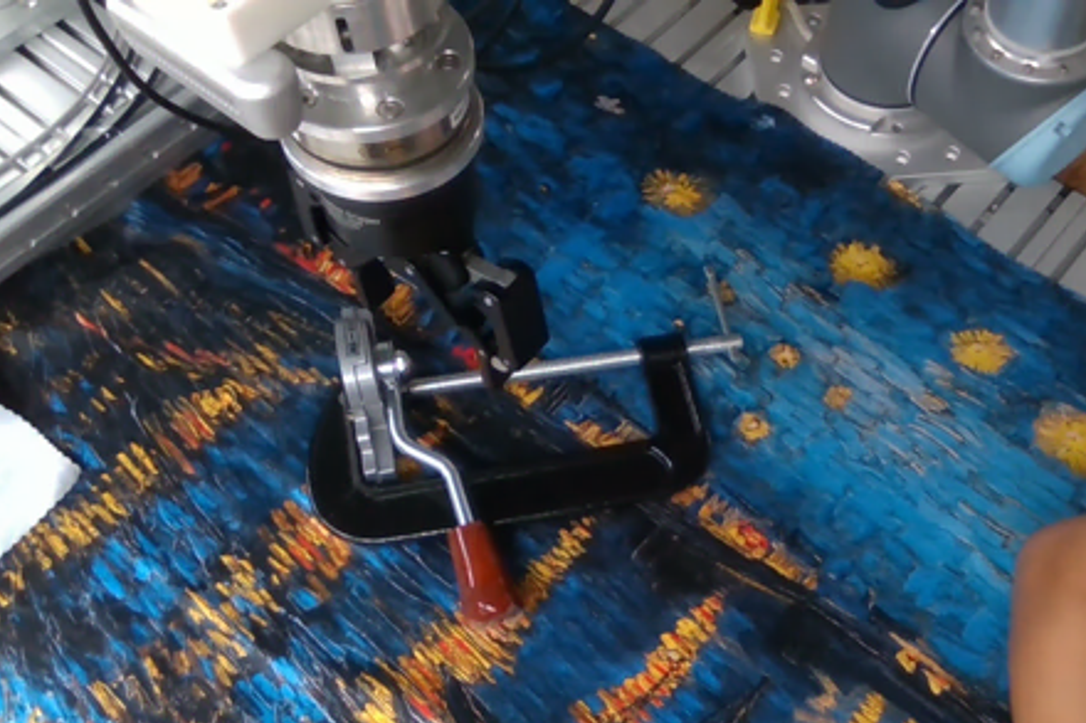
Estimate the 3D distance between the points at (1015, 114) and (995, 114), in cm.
1.5
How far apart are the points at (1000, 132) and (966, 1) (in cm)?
10.7
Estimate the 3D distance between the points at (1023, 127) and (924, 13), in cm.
12.3
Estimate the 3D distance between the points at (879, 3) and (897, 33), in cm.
2.7
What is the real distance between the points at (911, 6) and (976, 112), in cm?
10.0
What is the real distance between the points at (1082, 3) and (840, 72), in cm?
24.8
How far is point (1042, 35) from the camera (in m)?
0.796
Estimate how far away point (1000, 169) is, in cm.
90.3
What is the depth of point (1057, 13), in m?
0.777
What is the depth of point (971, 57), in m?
0.851
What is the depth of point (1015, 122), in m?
0.861
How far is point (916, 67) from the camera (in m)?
0.907
